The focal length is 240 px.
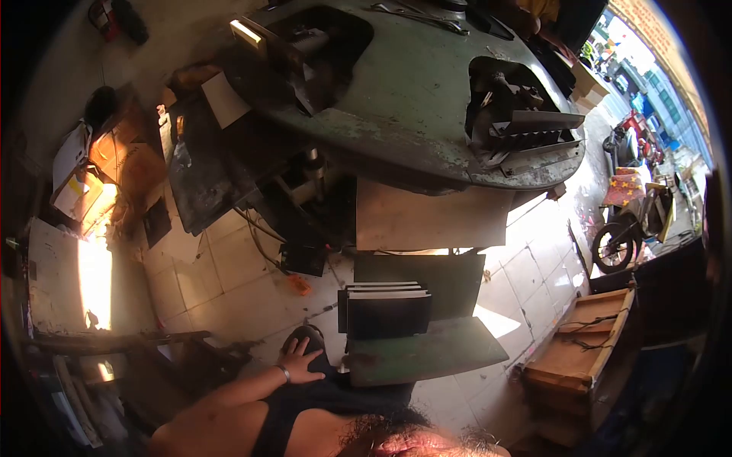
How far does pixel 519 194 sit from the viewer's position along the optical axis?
555 millimetres

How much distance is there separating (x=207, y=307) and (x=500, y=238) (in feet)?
4.319

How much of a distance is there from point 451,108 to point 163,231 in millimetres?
1508

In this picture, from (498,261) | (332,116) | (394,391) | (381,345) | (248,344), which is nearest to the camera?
(332,116)

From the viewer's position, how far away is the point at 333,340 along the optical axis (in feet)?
3.351

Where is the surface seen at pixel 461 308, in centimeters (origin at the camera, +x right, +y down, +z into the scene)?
(34.6, 27.1, 71.8)

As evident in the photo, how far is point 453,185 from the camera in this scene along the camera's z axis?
1.192ft

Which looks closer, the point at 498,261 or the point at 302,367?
the point at 302,367

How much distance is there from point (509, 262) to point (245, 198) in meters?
1.368

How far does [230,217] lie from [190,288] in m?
0.455

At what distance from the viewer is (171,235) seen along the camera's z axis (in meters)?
1.037

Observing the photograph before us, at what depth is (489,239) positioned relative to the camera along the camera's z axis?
619 millimetres

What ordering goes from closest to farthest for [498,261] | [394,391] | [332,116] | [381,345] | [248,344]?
1. [332,116]
2. [394,391]
3. [381,345]
4. [248,344]
5. [498,261]

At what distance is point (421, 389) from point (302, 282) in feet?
2.640

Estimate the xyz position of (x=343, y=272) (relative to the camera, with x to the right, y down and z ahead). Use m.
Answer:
(-0.076, 0.213, 1.136)

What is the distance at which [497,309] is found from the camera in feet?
3.539

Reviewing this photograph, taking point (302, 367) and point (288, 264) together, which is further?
point (288, 264)

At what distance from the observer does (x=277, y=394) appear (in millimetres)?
479

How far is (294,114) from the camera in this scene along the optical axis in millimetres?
345

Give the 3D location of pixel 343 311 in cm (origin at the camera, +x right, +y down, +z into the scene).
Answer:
(-4.7, 23.4, 64.2)

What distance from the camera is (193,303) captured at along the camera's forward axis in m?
0.975

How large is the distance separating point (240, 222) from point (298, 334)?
74.0cm
